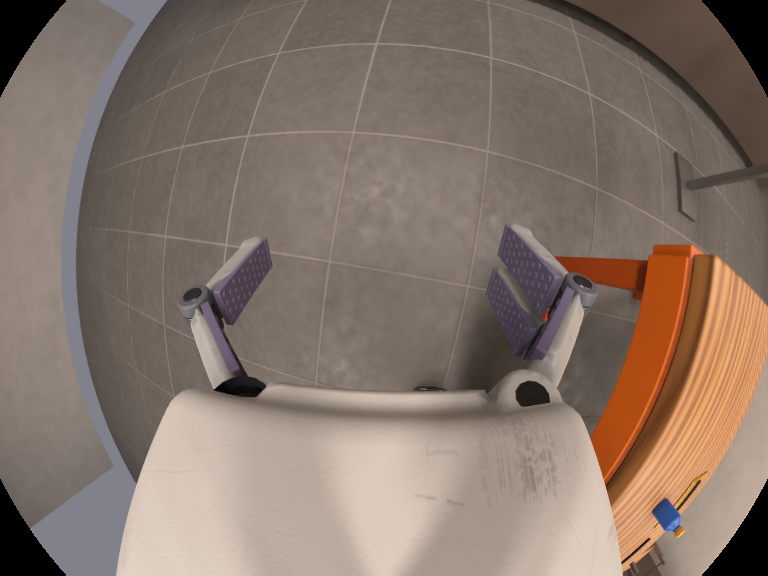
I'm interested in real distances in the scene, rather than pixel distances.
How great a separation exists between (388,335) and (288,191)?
2.629ft

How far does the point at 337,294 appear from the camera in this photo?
111.5 centimetres

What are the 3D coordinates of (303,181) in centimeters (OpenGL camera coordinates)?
(-36.7, 48.6, -107.2)

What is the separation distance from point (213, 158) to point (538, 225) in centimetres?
171.6

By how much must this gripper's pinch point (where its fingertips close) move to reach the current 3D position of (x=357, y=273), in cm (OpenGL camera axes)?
(-11.2, 4.5, -96.3)

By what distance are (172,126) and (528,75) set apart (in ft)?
7.419

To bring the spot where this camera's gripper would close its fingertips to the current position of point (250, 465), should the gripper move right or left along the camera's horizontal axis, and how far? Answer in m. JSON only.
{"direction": "left", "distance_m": 0.018}

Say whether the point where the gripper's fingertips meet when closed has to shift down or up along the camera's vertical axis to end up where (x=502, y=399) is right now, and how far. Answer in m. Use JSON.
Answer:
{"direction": "down", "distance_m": 0.038}

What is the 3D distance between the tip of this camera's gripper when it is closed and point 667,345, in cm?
51.3

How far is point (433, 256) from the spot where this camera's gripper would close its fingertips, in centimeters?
94.3

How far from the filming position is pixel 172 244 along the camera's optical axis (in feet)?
4.008

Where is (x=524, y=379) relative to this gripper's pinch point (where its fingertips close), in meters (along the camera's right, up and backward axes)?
(0.029, -0.035, 0.085)

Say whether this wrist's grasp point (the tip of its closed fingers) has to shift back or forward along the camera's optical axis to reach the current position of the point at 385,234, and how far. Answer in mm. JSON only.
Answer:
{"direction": "forward", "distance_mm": 927}

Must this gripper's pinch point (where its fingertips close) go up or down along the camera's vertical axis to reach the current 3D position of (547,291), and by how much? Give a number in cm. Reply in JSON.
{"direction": "down", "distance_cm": 1.8}

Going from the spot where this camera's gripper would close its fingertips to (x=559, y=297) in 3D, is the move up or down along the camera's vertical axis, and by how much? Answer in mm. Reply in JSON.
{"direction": "down", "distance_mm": 21}

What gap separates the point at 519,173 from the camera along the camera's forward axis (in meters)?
0.946

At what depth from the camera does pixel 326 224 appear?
1083mm

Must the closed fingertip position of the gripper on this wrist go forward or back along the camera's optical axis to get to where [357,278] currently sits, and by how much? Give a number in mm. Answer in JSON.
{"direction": "forward", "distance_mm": 965}

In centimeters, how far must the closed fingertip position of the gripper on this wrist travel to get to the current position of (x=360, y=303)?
98.6

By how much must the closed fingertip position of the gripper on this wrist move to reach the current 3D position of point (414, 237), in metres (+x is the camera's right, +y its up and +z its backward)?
(0.126, 0.190, -0.914)
